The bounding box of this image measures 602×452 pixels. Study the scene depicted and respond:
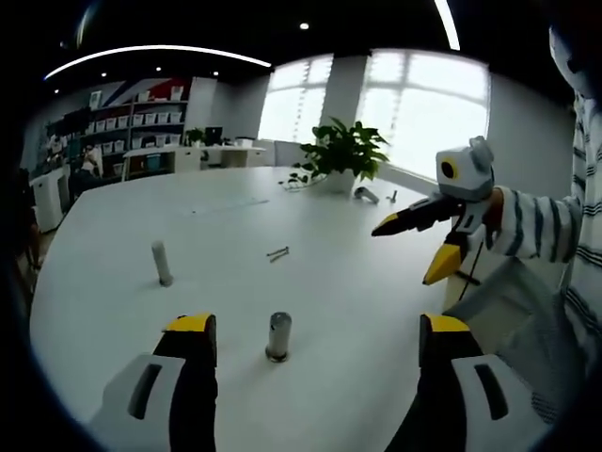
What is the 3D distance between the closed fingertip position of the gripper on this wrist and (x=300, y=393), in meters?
0.109

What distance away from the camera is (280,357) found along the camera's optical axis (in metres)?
0.180

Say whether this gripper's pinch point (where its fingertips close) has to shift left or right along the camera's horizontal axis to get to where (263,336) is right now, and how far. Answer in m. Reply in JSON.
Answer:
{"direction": "left", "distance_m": 0.063}

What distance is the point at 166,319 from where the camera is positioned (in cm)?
17.9

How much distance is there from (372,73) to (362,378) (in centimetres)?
321.4

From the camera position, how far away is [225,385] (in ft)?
0.446

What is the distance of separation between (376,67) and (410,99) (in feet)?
2.476

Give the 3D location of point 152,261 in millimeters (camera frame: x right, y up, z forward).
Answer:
(-282, -53, 261)

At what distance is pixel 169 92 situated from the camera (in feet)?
9.775

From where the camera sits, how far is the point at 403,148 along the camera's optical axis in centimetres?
220.6

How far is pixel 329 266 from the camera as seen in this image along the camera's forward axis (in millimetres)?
371

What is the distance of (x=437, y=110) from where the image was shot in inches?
69.69

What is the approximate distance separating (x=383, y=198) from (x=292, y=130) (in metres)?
2.982

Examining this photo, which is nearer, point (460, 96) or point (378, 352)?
point (378, 352)

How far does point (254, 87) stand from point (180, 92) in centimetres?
190.0

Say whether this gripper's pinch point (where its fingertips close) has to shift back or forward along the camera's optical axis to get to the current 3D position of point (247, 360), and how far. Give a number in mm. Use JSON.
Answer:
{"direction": "forward", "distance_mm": 56}

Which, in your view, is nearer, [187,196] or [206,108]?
[187,196]

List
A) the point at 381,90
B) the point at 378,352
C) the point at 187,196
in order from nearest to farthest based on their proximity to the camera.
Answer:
1. the point at 378,352
2. the point at 187,196
3. the point at 381,90

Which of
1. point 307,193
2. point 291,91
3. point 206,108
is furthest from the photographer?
point 206,108

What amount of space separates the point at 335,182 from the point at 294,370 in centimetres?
86.3

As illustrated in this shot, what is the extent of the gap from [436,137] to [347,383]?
2597 millimetres

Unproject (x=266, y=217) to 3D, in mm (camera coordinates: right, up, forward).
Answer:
(-127, 34, 518)

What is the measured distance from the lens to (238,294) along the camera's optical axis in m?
0.258

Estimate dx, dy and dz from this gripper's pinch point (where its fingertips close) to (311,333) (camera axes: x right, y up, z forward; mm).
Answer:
(-7, -69, 108)

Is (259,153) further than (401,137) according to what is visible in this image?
Yes

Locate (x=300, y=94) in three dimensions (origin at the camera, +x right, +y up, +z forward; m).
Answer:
(-0.261, 2.508, 3.063)

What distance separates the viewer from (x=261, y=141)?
3856 millimetres
